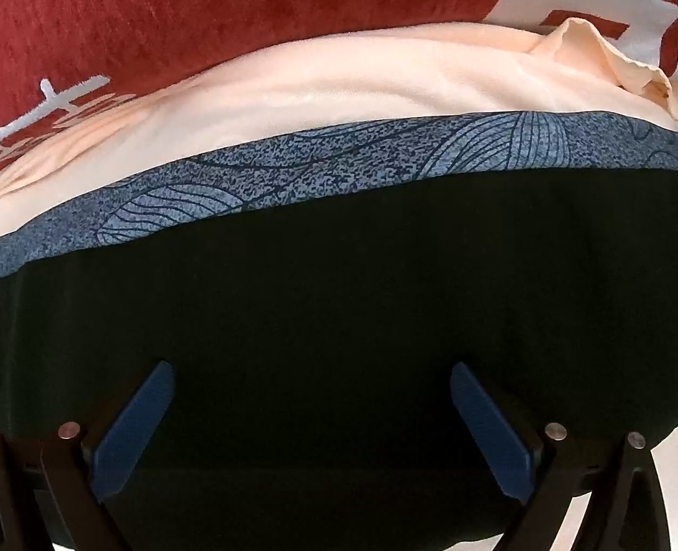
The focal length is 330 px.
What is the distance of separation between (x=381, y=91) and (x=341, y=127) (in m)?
0.035

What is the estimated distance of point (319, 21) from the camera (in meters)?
0.137

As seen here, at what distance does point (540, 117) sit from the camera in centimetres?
13.7

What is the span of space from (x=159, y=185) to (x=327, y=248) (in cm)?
8.9

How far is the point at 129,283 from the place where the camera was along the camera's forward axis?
136 millimetres

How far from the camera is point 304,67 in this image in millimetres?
155

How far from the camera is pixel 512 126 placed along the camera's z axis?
13.7 cm

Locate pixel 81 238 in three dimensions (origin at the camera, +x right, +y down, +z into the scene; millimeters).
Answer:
(-141, -19, 143)

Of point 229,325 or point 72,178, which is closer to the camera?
point 229,325

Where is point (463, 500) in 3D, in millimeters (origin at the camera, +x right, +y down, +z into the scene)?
(47, 81, 94)

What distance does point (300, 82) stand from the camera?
15.7 cm

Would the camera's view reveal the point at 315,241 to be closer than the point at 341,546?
No

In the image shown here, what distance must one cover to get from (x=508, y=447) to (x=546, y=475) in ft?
0.055

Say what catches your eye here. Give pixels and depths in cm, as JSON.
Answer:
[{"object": "black pants", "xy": [285, 327], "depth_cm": 12.3}, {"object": "peach cloth", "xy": [307, 79], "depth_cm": 15.6}, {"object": "blue-grey patterned waistband", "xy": [361, 149], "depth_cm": 13.9}]

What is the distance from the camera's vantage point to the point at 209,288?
13.1 cm

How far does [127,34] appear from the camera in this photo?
111mm

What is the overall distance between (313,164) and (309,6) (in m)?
0.086

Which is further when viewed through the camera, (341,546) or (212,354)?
(212,354)
